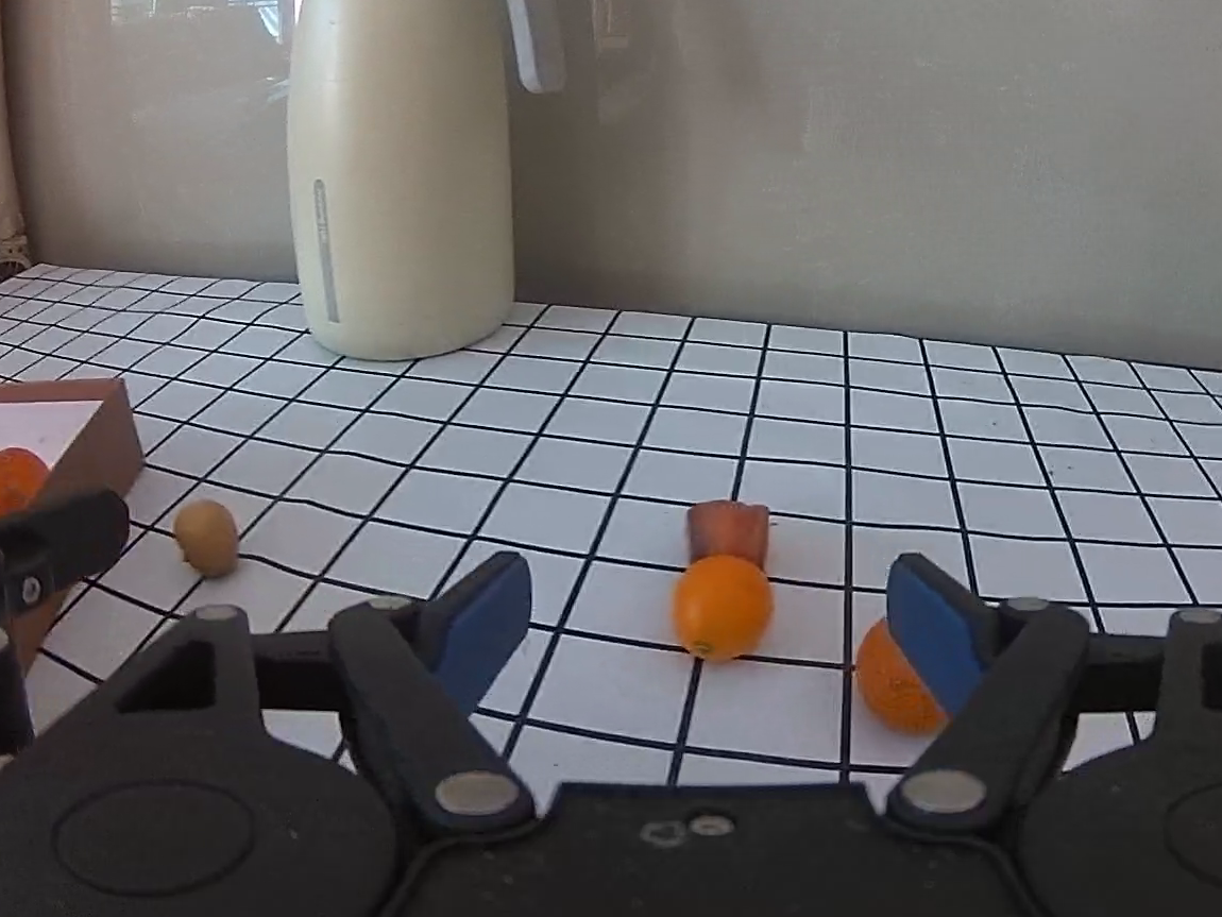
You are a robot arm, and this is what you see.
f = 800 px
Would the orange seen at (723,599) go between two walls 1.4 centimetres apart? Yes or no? No.
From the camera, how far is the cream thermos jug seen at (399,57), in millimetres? Approx. 363 millimetres.
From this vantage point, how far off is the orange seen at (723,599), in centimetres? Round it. Approx. 24 centimetres.
